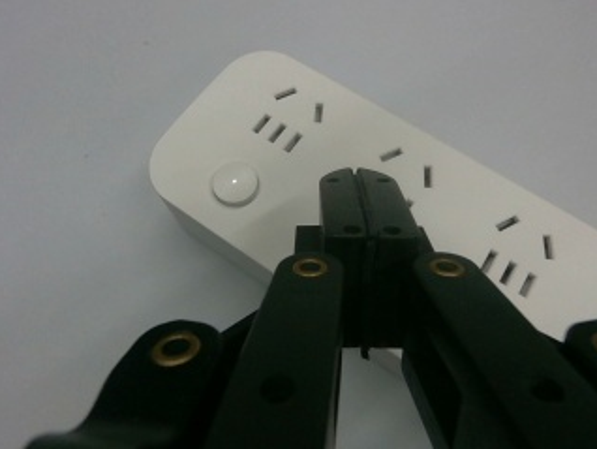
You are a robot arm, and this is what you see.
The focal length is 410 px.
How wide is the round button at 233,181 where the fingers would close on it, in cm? Best guess: 1.4 cm.
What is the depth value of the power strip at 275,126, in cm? I'd estimate 13.5 cm.
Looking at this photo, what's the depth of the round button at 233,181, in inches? Its depth is about 5.0 in.
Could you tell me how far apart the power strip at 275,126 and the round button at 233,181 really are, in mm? Looks like 24 mm.
